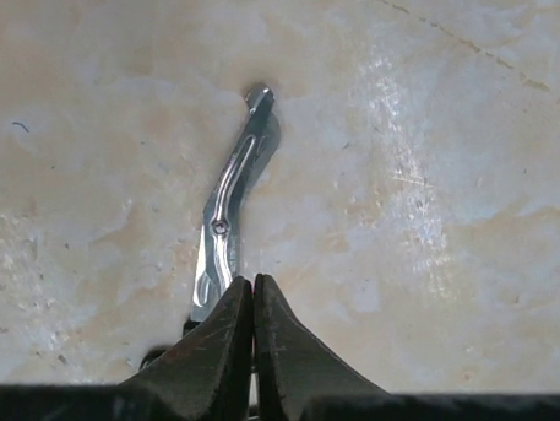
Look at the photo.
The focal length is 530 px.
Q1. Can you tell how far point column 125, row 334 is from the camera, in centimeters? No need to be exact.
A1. approximately 22 centimeters

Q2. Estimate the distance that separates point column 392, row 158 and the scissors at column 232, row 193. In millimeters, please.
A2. approximately 63 millimeters

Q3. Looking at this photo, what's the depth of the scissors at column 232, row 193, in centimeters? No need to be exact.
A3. approximately 21 centimeters

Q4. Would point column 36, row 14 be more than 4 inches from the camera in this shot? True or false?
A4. true

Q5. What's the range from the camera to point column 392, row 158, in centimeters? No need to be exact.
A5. approximately 20 centimeters

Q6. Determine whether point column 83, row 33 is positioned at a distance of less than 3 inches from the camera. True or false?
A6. false

